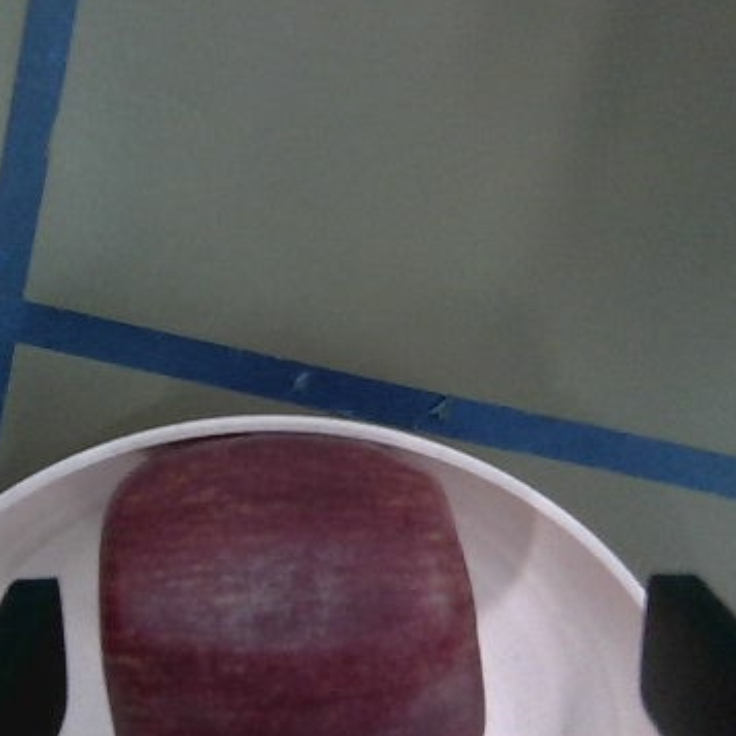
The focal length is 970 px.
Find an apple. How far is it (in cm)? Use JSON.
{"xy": [293, 675], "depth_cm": 15.0}
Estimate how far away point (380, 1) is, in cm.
19.7
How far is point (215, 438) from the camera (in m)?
0.19
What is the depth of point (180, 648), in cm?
15.1
